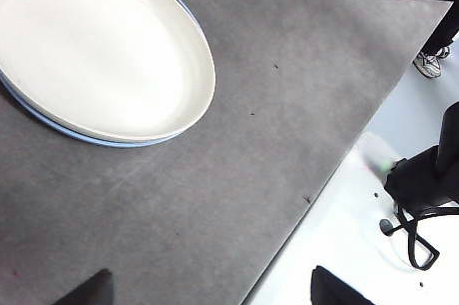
Prompt: If the robot shifts sideways to the camera's right, does it go toward or away from the white plate seen at (94, 43)?
Response: Away from

Prompt: Tapping the blue plate seen at (51, 121) on its right edge sends it which way, toward the centre or away from the centre of the image?
Response: Away from the centre

